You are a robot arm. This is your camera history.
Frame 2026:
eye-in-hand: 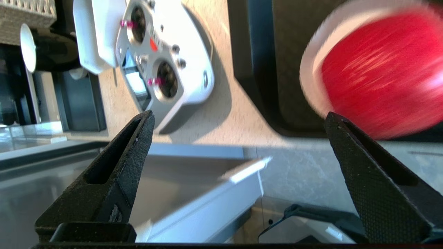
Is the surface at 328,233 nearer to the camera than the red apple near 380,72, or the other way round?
the red apple near 380,72
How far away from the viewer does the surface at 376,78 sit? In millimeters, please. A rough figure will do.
128 millimetres
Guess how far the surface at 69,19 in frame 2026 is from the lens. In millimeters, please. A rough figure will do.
504 millimetres
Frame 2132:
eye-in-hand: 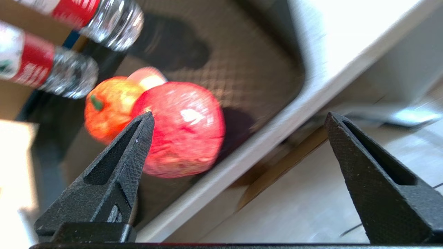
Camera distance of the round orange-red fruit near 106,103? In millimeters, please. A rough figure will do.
225 millimetres
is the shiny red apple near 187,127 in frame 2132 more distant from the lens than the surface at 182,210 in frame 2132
no
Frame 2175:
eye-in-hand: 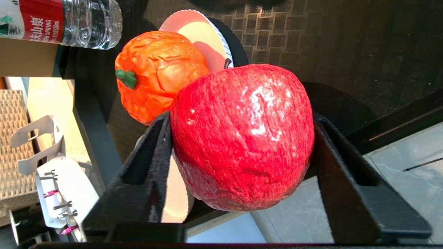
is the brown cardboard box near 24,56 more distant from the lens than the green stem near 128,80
yes
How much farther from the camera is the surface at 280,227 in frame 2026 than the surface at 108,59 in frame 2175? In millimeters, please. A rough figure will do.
706 millimetres
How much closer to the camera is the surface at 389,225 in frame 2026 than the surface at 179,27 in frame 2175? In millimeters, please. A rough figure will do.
120 millimetres
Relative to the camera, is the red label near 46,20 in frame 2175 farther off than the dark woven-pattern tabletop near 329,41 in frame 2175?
yes
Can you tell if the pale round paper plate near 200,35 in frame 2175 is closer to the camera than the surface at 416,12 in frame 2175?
no
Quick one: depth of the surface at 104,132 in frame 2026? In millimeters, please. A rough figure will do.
532 millimetres
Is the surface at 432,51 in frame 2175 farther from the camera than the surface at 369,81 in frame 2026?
no
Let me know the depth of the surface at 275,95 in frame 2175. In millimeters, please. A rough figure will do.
89 millimetres
